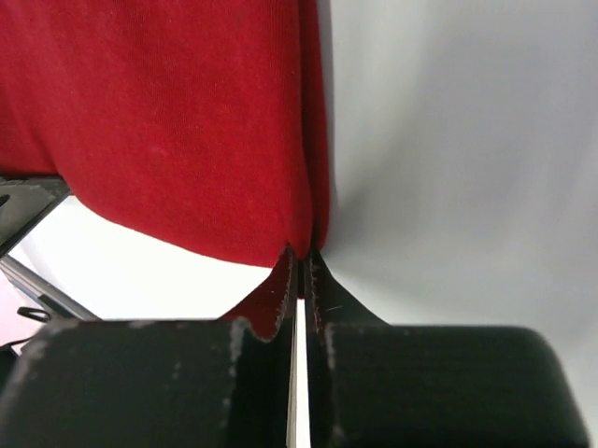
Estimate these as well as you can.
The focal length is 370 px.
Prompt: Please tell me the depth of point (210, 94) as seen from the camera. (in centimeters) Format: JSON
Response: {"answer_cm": 15.9}

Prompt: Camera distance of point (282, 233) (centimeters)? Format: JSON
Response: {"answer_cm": 17.0}

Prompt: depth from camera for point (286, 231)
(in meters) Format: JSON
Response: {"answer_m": 0.167}

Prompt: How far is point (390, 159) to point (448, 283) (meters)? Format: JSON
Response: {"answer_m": 0.053}

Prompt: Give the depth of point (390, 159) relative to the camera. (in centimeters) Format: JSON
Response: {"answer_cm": 12.6}

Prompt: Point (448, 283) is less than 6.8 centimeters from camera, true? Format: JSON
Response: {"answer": false}

